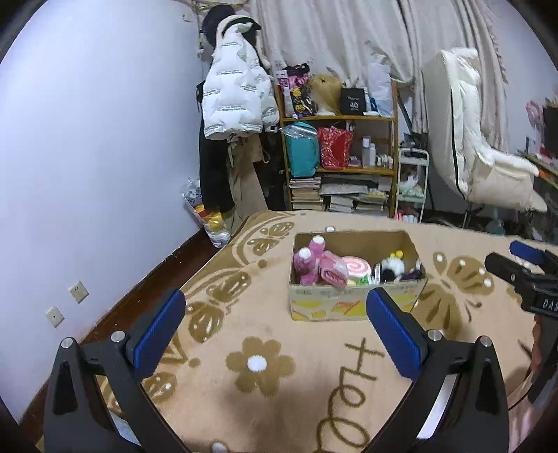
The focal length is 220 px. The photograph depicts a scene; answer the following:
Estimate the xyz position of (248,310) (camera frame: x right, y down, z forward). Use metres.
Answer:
(-0.059, 0.174, 0.425)

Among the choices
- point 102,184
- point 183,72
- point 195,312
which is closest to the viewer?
point 195,312

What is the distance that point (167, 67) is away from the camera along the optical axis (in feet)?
3.156

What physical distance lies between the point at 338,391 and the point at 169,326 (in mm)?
309

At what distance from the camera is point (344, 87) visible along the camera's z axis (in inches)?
40.53

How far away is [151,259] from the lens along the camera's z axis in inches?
44.98

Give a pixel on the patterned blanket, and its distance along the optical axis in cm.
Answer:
[265,401], 25.1 cm

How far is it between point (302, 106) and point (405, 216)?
37.76 inches

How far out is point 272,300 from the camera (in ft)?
1.449

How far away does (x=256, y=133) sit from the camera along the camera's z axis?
1250mm

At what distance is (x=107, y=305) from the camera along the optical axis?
33.62 inches

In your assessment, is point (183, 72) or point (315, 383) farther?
point (183, 72)

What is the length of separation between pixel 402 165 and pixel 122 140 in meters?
1.668

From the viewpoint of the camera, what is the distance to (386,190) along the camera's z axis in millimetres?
1244

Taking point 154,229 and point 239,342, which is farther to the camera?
point 154,229

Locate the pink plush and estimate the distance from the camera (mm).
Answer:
(314, 265), 365 mm

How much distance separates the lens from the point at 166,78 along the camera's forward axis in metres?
0.982

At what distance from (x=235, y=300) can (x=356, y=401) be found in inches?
12.73

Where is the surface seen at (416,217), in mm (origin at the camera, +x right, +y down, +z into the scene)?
(948, -67, 1228)
